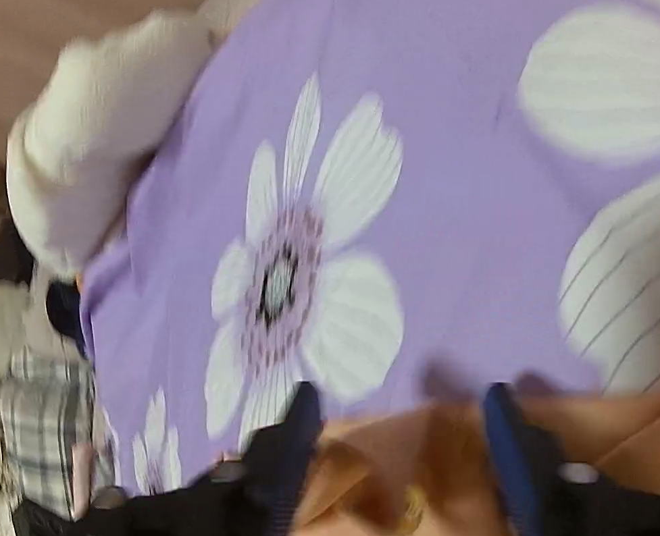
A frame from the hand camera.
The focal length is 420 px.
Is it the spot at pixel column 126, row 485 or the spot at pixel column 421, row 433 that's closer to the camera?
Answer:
the spot at pixel column 421, row 433
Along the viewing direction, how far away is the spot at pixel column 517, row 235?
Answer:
about 5.6 inches
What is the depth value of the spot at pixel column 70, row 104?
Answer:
about 12.6 inches
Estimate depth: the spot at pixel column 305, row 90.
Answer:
about 11.2 inches
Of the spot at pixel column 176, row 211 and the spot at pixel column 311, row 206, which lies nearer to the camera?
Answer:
the spot at pixel column 311, row 206
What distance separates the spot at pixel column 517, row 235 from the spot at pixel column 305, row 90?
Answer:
about 8.0 inches
